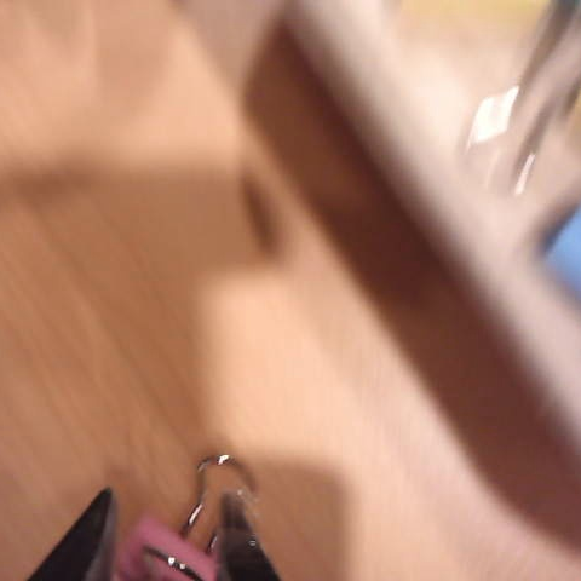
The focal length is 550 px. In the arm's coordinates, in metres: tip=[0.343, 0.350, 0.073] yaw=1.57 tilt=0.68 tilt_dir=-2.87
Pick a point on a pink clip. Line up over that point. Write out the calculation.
Pink clip: at (153, 562)
Where the gripper would land: (202, 467)
Error right in the image ~ -0.011 m
Error up in the image ~ -0.021 m
Image right, in the arm's axes = (cos(yaw), sin(yaw)) = (cos(1.57), sin(1.57)) = (0.001, 1.000)
Image up, in the arm's axes = (-sin(yaw), cos(yaw)) = (-1.000, 0.001)
Move = error right * image right + error up * image up = -0.011 * (0.001, 1.000) + (-0.021) * (-1.000, 0.001) = (0.021, -0.011) m
Target = tip + move = (0.343, 0.350) + (0.021, -0.011) = (0.364, 0.339) m
Distance to move = sqrt(0.021**2 + (-0.011)**2) = 0.024 m
Already lined up (within 0.02 m)? 0.024 >= 0.02, so no
